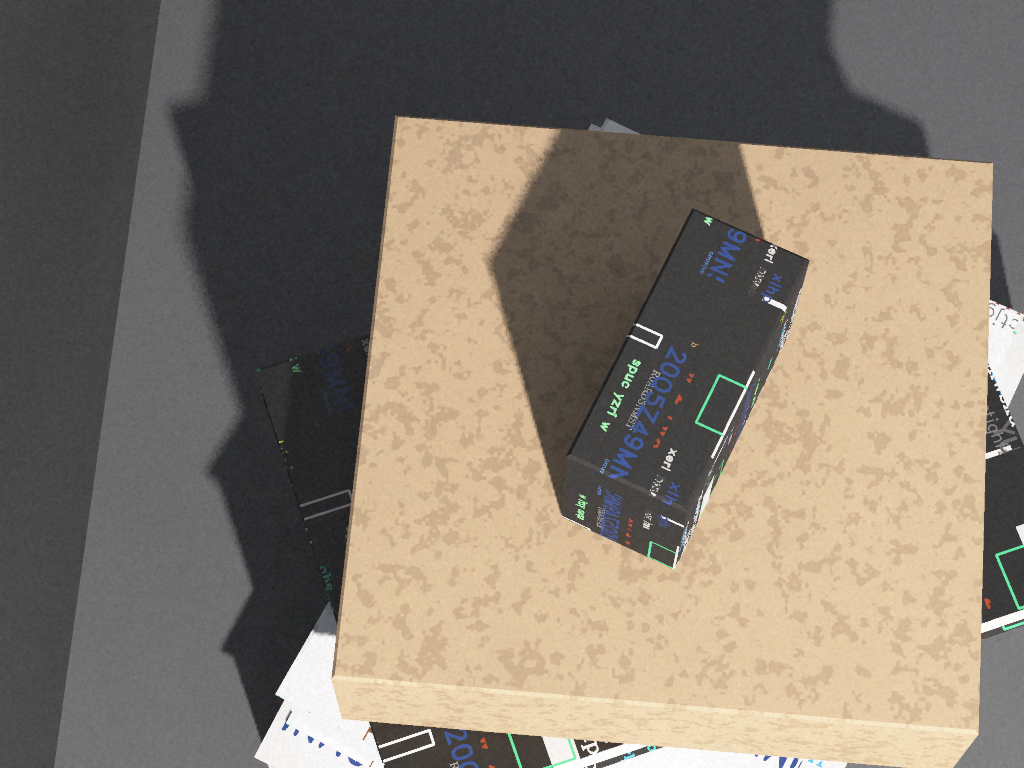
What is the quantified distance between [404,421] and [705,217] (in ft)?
0.29

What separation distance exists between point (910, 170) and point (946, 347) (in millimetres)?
48

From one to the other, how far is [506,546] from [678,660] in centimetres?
4.8

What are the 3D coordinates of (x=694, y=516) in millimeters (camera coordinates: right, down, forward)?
(42, 30, 597)

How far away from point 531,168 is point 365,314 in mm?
141

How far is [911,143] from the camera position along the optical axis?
0.80 meters

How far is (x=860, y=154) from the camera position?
0.65m

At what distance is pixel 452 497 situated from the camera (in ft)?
2.03

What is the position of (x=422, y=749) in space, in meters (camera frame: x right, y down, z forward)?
(-0.022, 0.090, 0.640)

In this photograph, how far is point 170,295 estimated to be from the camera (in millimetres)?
778

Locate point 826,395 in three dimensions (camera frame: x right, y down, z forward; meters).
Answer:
(0.076, 0.003, 0.627)

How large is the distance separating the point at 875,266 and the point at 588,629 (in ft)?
0.38

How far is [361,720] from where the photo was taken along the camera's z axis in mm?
641

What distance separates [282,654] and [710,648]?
17.5cm

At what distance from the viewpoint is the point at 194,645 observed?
741 millimetres

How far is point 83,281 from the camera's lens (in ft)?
2.36

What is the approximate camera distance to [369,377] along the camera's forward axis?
0.63m

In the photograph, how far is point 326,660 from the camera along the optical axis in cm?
67.0
